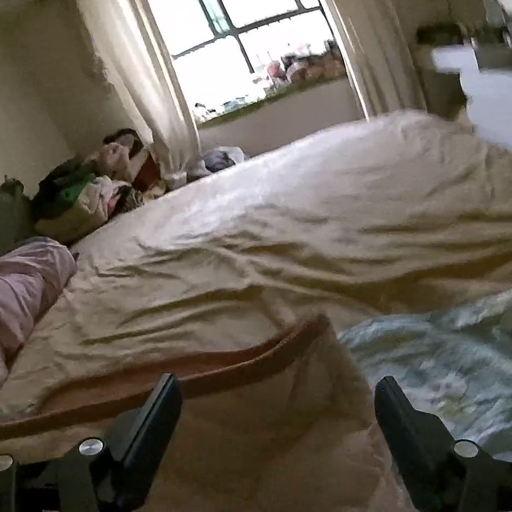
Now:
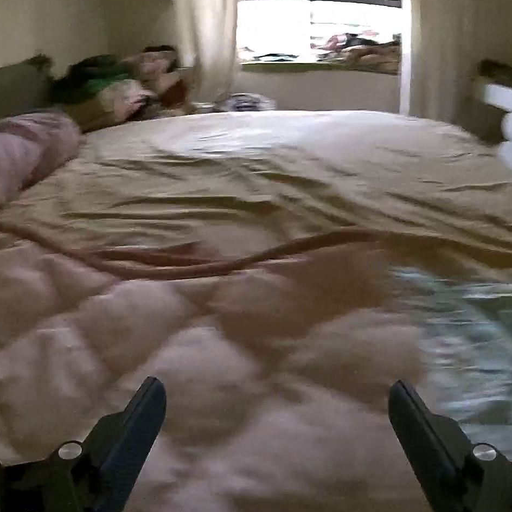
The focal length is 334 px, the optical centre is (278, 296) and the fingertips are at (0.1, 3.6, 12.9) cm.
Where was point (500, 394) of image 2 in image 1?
[498, 423]
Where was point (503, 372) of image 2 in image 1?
[498, 399]
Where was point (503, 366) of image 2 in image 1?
[498, 392]
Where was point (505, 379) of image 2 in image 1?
[501, 406]
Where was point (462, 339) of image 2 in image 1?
[454, 376]
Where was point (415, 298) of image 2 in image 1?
[402, 347]
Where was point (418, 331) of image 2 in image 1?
[410, 381]
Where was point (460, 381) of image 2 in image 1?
[456, 421]
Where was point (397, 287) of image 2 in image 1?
[384, 341]
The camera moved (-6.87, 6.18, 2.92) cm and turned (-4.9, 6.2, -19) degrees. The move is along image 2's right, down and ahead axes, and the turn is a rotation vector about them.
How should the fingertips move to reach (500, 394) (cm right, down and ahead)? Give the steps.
Same point in image 1: (498, 423)
Lens distortion: too large to triangulate
Estimated depth: about 23.9 cm
Right of the camera: about 19.8 cm
Down from the camera: about 8.6 cm
From the fingertips = (right, down, depth) - fingertips = (19.8, 8.6, 23.9) - (0.1, 3.6, 12.9) = (19.7, 5.0, 11.0) cm
Between the fingers? no
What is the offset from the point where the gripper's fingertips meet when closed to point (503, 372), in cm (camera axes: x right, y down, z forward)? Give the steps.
Same point in image 1: (498, 399)
Lens distortion: too large to triangulate
Estimated depth: about 25.6 cm
Right of the camera: about 21.2 cm
Down from the camera: about 7.1 cm
From the fingertips = (right, down, depth) - fingertips = (21.2, 7.1, 25.6) - (0.1, 3.6, 12.9) = (21.1, 3.5, 12.7) cm
Between the fingers? no
